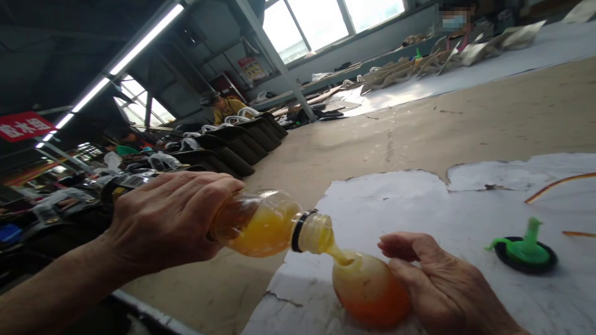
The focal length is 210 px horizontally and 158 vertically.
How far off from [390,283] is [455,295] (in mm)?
50

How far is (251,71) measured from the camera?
5323mm

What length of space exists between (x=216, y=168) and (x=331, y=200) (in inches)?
16.67

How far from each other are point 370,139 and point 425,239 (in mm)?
486

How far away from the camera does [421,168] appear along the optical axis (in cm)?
37.9

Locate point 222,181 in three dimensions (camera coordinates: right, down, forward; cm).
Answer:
(-6.0, 1.5, 16.8)

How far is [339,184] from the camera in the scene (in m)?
0.44

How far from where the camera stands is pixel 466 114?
492mm

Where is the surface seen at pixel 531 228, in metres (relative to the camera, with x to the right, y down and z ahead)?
(0.184, 0.064, 0.151)

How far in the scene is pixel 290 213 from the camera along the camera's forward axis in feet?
0.51

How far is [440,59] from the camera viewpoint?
3.810 feet

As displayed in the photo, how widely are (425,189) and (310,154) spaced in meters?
0.42

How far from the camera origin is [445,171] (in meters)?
0.34

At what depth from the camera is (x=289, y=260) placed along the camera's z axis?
297 millimetres

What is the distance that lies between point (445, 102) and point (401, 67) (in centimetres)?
83.3

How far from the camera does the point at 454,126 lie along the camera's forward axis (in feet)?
1.52

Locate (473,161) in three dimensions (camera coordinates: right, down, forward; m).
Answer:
(0.298, -0.013, 0.332)
